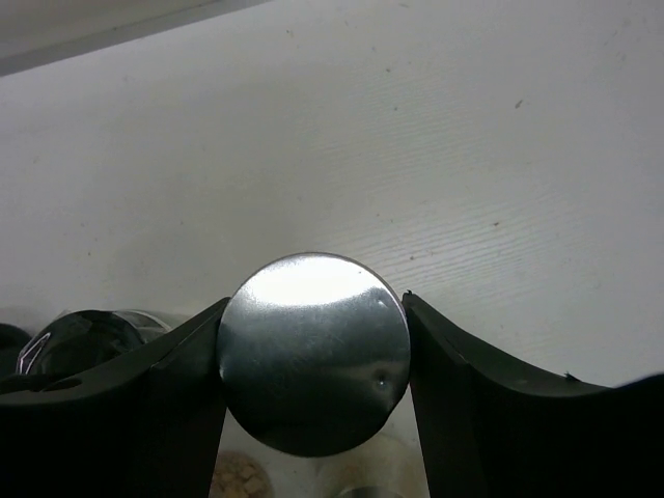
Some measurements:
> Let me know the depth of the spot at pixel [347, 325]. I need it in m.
It's 0.112 meters away.
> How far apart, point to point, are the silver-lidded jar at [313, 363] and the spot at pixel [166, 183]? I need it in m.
They're about 0.233 meters apart.
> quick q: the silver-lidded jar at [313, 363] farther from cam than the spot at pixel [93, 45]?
No
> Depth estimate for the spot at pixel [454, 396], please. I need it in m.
About 0.086 meters from the camera.
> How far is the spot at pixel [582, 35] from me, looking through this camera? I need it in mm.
Maybe 294 millimeters.
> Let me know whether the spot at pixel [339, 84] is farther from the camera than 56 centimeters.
No
